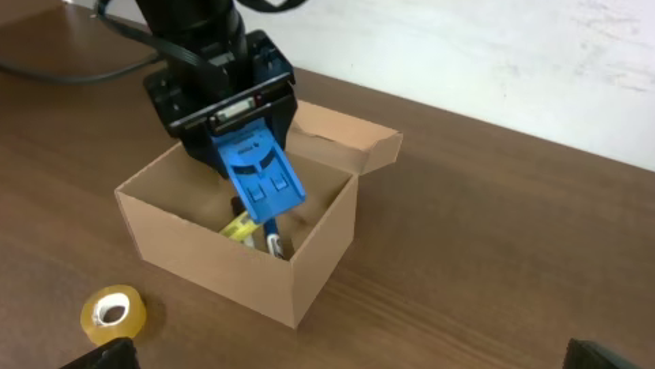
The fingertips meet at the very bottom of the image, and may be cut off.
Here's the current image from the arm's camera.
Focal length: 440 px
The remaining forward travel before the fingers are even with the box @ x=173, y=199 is 37 centimeters.
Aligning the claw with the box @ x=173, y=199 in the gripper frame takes 20 centimeters left and 13 centimeters down.
